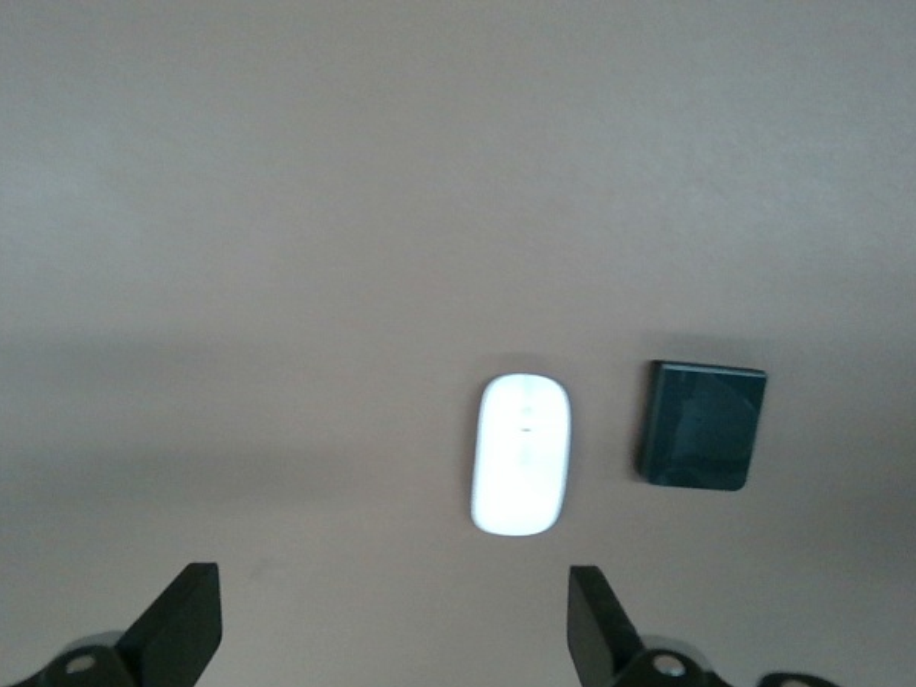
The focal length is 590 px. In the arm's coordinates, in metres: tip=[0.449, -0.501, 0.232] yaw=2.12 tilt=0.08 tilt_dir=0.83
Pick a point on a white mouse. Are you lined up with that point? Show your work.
White mouse: pixel (523, 421)
Where the gripper would land: (408, 409)
Error right in the image ~ 0.074 m
Error up in the image ~ -0.005 m
Image right, in the arm's axes = (cos(yaw), sin(yaw)) = (cos(2.12), sin(2.12)) = (-0.522, 0.853)
Image up, in the arm's axes = (-sin(yaw), cos(yaw)) = (-0.853, -0.522)
Move = error right * image right + error up * image up = 0.074 * (-0.522, 0.853) + (-0.005) * (-0.853, -0.522) = (-0.034, 0.066) m
New position = tip + move = (0.449, -0.501) + (-0.034, 0.066) = (0.415, -0.435) m
Length of the move = sqrt((-0.034)**2 + 0.066**2) = 0.074 m
Lined up (within 0.02 m)? 0.074 >= 0.02, so no
